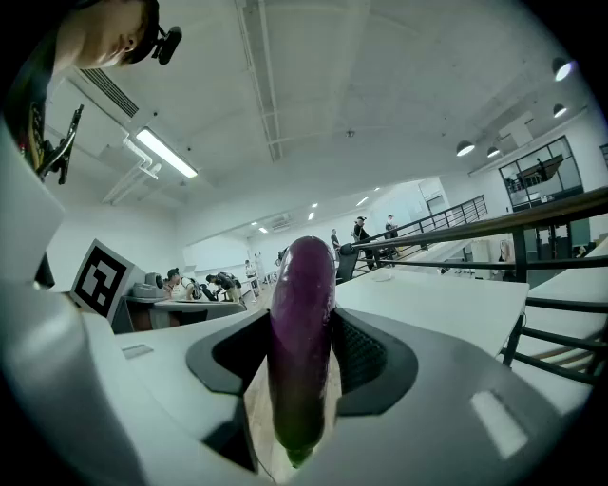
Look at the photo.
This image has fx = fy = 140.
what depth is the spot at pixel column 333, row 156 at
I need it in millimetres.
It's 3176 millimetres away.

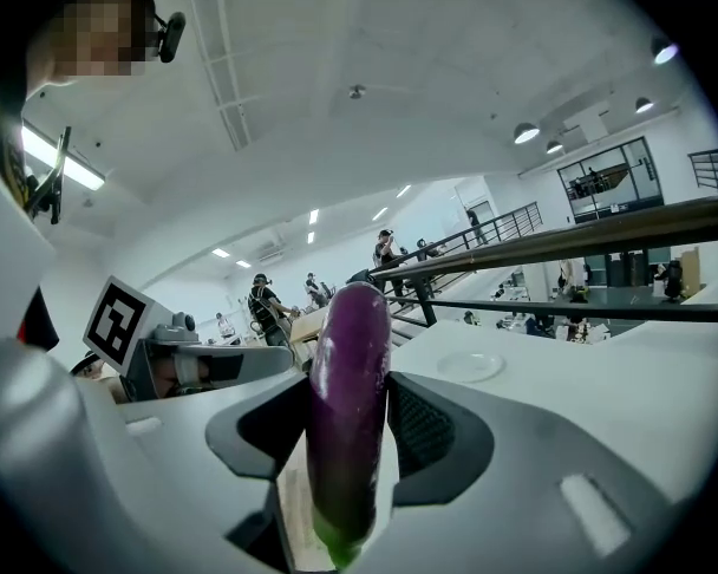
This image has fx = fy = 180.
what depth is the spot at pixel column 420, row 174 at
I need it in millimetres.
It's 2915 millimetres away.

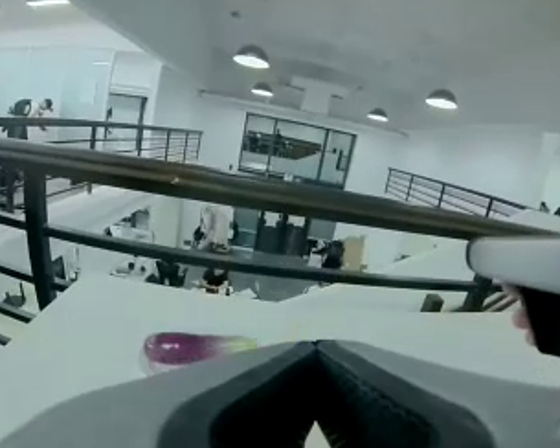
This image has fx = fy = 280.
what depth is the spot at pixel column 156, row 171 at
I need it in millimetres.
It's 636 millimetres away.

